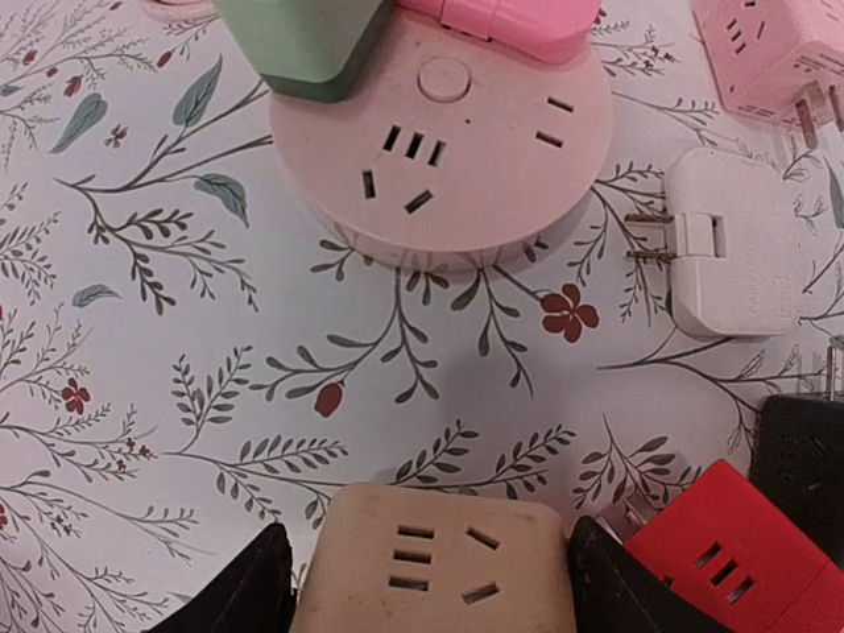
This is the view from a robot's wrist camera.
Input: Are my finger tips less than 3 cm off from the beige block-shaped plug adapter?
Output: Yes.
